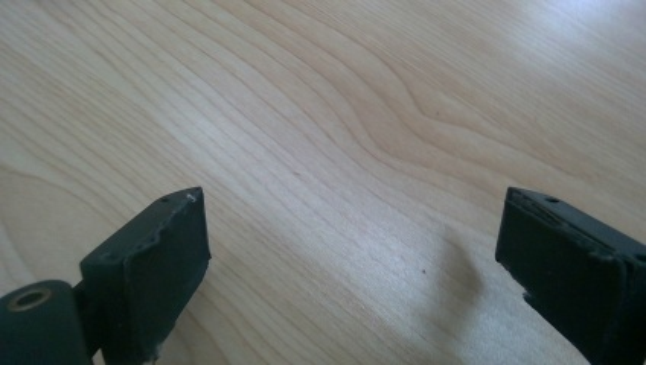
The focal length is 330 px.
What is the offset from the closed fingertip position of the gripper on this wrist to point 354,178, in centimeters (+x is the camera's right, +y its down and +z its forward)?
(0.3, -0.8, 0.7)

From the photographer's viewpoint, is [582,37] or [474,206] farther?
[582,37]

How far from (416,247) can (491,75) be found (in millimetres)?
86

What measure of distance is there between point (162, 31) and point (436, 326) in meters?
0.16

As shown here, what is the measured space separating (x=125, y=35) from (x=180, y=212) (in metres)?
0.11

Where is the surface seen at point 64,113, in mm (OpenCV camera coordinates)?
(-99, -27, 127)

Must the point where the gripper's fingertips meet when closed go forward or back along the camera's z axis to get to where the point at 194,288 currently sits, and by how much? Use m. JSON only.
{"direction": "back", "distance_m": 0.032}

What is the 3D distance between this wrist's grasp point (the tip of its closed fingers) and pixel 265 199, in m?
0.03

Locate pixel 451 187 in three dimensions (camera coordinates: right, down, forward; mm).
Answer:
(47, 2, 120)

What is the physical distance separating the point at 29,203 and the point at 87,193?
19 mm

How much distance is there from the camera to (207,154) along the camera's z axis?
0.12 metres

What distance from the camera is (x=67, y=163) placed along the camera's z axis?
4.64 inches

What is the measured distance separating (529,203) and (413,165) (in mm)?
49

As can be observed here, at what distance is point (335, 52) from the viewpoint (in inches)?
5.70

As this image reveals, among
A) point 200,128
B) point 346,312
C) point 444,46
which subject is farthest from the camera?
point 444,46

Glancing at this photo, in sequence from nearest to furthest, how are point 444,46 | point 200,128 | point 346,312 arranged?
point 346,312
point 200,128
point 444,46

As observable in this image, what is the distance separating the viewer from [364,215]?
114 millimetres

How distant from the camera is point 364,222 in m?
0.11

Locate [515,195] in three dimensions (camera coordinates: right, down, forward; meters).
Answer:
(0.048, 0.003, 0.082)

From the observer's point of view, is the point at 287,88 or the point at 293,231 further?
the point at 287,88

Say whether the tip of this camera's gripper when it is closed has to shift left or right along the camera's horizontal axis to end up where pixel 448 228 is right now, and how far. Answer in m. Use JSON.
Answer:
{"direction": "right", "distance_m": 0.034}

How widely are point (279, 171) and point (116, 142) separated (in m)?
0.06

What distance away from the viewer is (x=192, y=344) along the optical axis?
96 mm

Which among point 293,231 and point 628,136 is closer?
point 293,231

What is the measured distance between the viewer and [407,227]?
4.45 inches

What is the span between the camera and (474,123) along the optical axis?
0.433ft

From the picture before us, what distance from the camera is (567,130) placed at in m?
0.13
